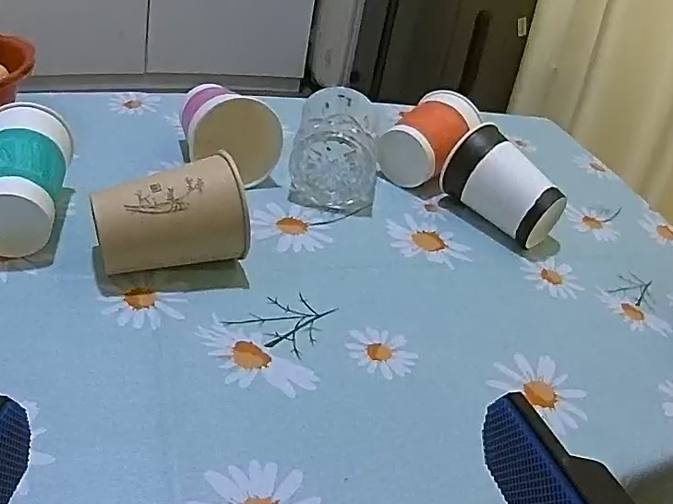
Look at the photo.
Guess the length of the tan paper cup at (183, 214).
9.0 centimetres
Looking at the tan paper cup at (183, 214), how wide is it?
5.8 centimetres
